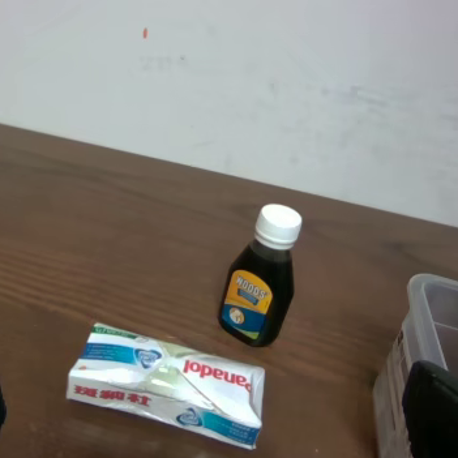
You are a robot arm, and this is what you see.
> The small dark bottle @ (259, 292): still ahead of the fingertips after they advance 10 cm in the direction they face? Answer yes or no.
yes
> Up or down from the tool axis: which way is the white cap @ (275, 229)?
down
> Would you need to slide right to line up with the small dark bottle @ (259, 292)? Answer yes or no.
yes
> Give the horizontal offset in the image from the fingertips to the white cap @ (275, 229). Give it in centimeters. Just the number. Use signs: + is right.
5.6
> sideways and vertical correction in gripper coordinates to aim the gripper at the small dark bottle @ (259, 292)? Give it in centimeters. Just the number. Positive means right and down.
(4.8, 10.4)
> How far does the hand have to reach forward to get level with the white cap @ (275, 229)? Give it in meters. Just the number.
0.192
